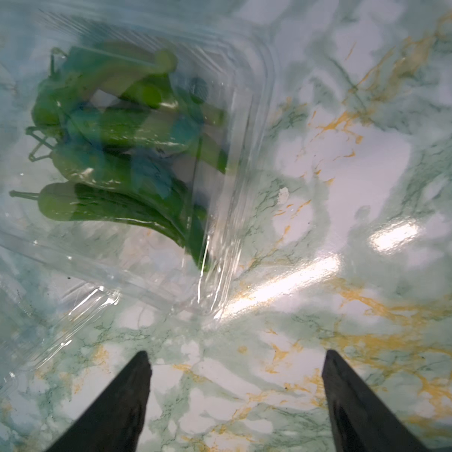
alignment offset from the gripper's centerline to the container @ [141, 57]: 5 cm left and 10 cm up.
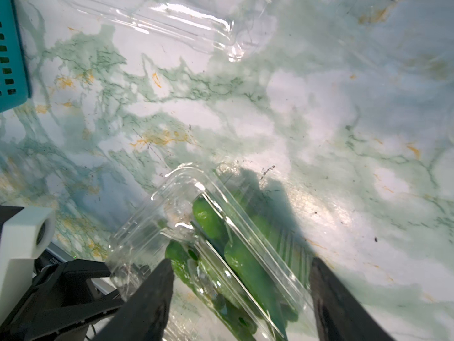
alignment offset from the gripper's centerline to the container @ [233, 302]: 0 cm left and 7 cm down.
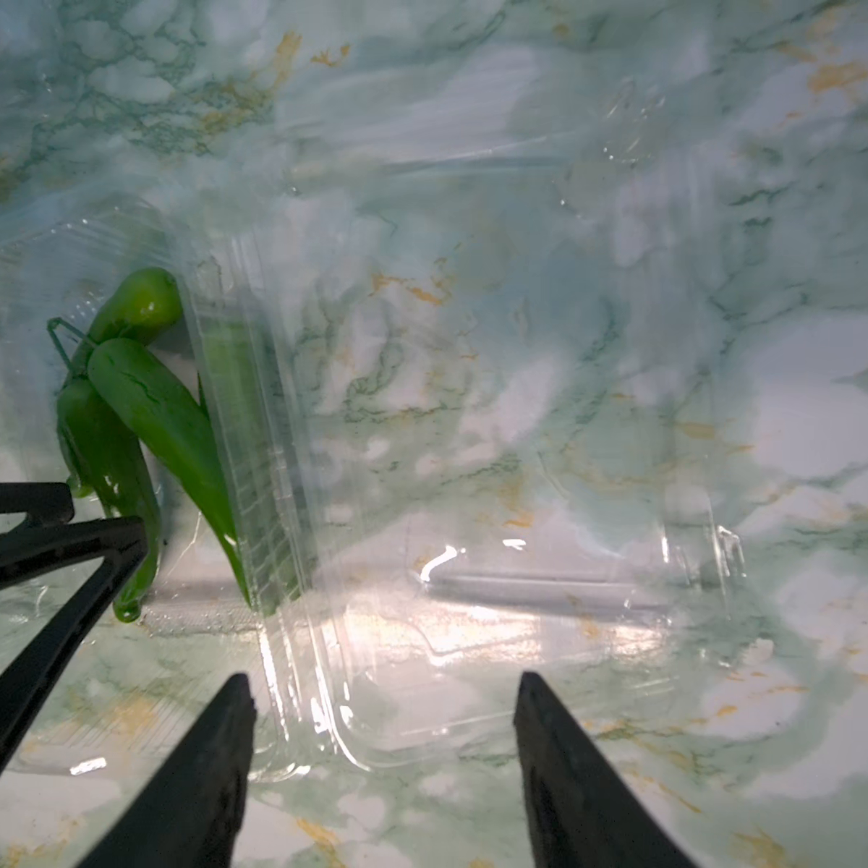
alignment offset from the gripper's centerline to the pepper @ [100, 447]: 10 cm left and 0 cm up.
